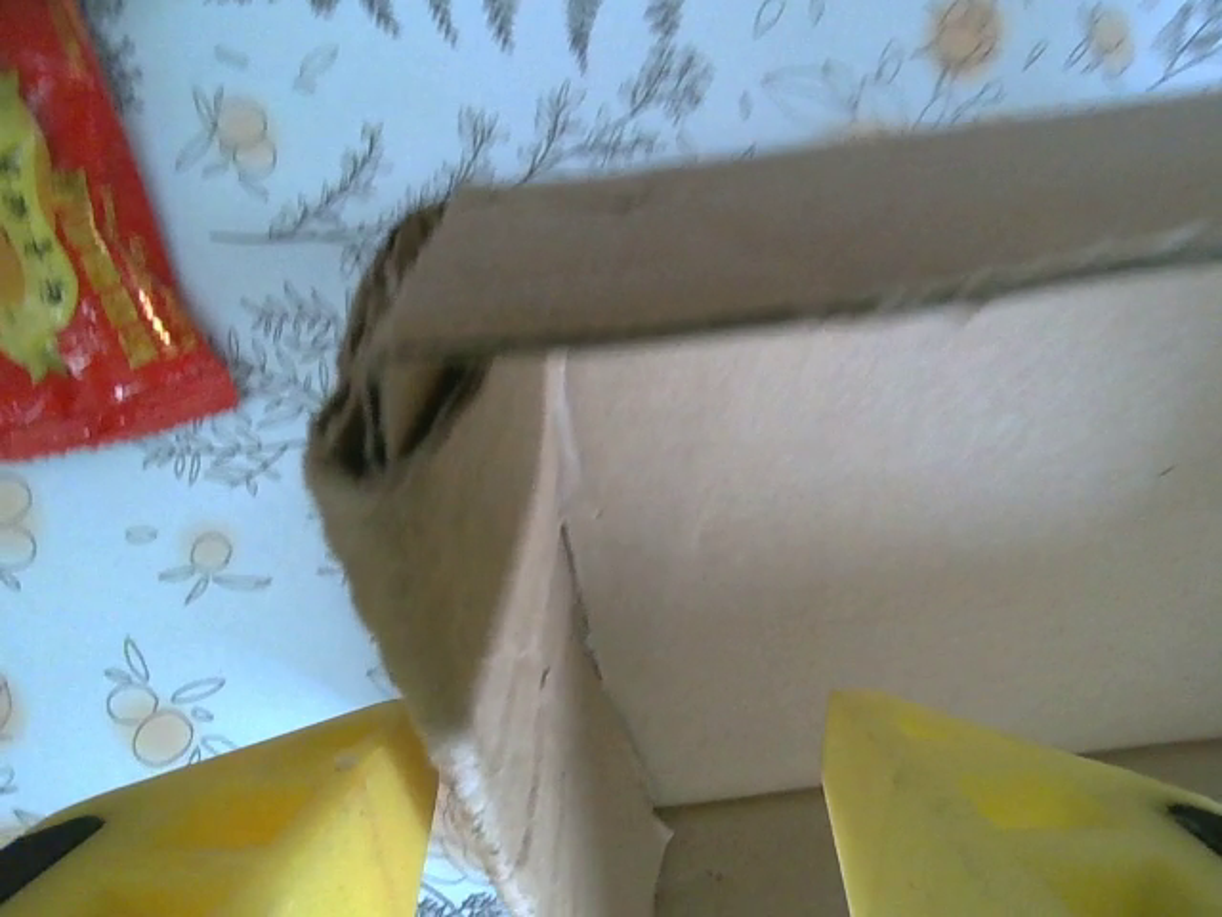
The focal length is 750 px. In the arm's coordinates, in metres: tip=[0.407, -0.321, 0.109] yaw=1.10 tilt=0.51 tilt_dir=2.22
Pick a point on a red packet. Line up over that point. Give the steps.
Red packet: pixel (77, 251)
Spot straight below the gripper: (543, 604)
Error right in the image ≈ -0.093 m
Error up in the image ≈ 0.078 m
Image right, in the arm's axes = (cos(yaw), sin(yaw)) = (cos(1.10), sin(1.10)) = (0.454, 0.891)
Image up, in the arm's axes = (-sin(yaw), cos(yaw)) = (-0.891, 0.454)
Move = error right · image right + error up · image up = -0.093 · (0.454, 0.891) + 0.078 · (-0.891, 0.454) = (-0.112, -0.047) m
Target = tip + move = (0.407, -0.321) + (-0.112, -0.047) = (0.295, -0.368) m
Distance to move = √((-0.112)² + (-0.047)²) = 0.121 m
Lined up before moving (within 0.02 m)? 0.121 ≥ 0.02, so no
